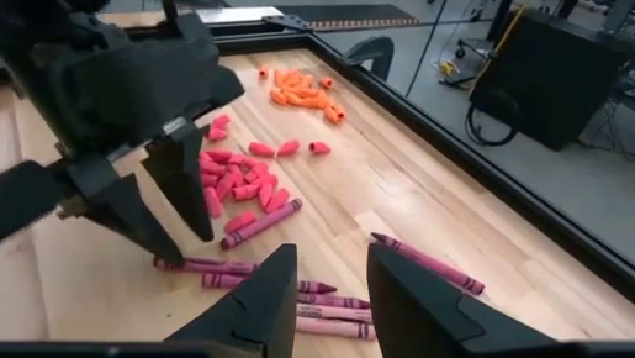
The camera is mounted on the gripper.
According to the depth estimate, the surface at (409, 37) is 331.8 cm from the camera.
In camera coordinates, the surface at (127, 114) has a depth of 18.8 cm.
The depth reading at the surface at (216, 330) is 5.9 cm.
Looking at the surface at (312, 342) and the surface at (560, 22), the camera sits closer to the surface at (312, 342).
